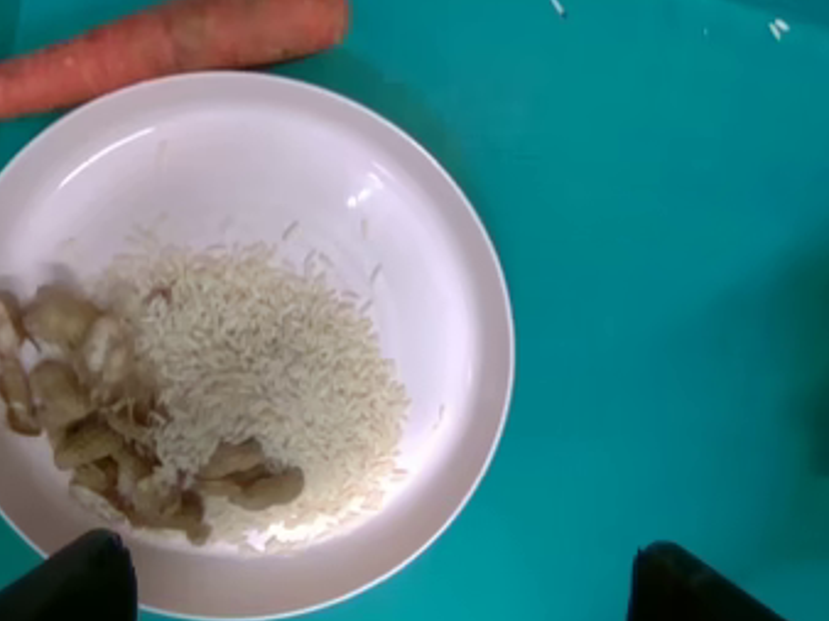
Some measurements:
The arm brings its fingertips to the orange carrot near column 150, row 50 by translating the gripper 6.8 centimetres to the left, 3.3 centimetres up and 16.9 centimetres forward.
